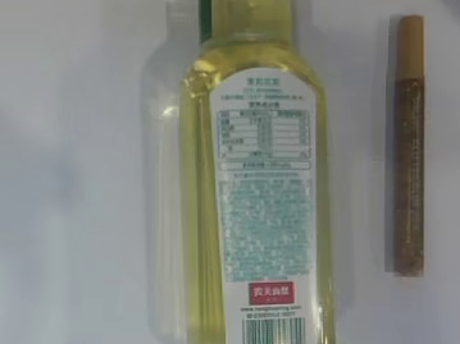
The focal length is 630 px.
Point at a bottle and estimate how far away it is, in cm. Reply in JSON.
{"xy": [258, 187], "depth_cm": 24.6}
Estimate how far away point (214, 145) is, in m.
0.246
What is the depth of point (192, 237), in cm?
25.7
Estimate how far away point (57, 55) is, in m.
0.294
